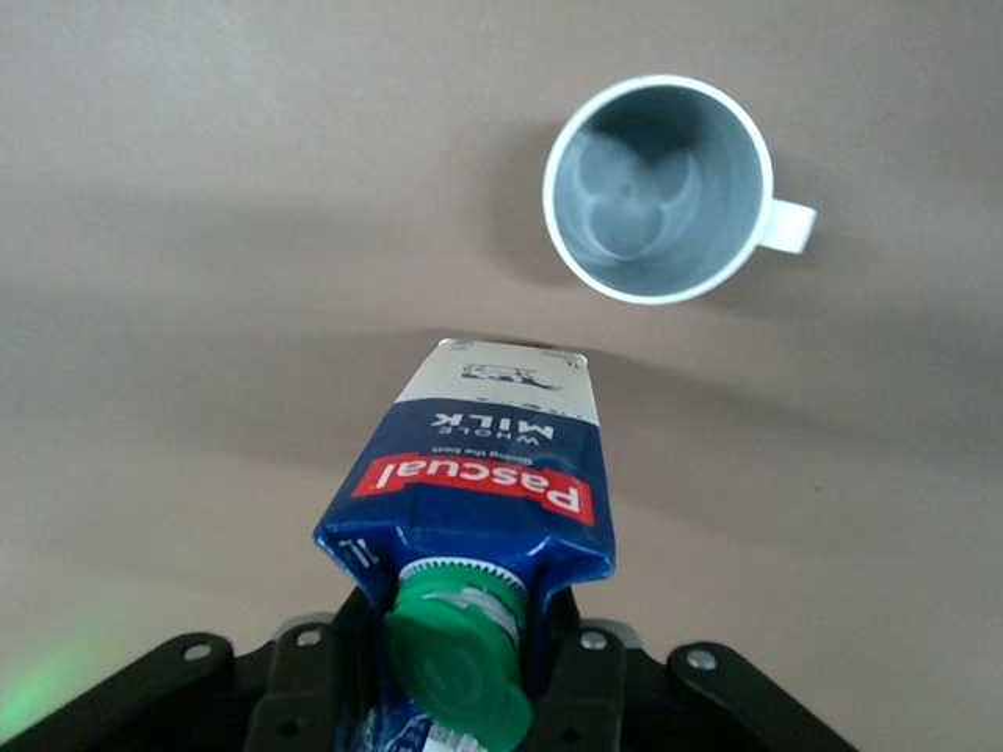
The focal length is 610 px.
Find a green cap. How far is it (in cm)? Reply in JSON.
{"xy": [456, 655], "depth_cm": 12.7}
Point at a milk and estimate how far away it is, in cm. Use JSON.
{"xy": [480, 470], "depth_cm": 16.2}
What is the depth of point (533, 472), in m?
0.16
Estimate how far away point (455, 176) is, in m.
0.32
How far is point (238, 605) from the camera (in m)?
0.42
